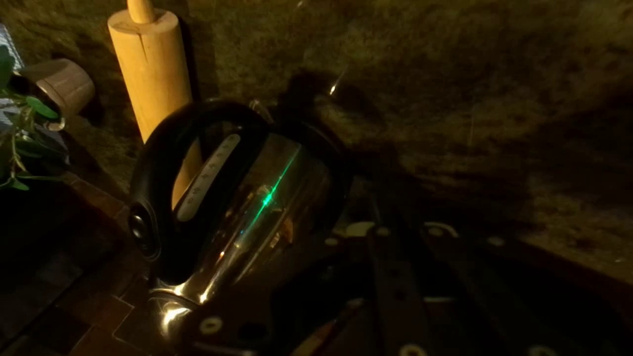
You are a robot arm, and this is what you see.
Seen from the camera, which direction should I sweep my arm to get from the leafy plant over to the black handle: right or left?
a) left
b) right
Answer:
b)
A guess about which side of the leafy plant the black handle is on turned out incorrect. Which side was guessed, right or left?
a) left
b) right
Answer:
a)
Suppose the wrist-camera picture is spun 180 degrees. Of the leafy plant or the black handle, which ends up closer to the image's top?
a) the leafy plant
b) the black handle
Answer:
b)
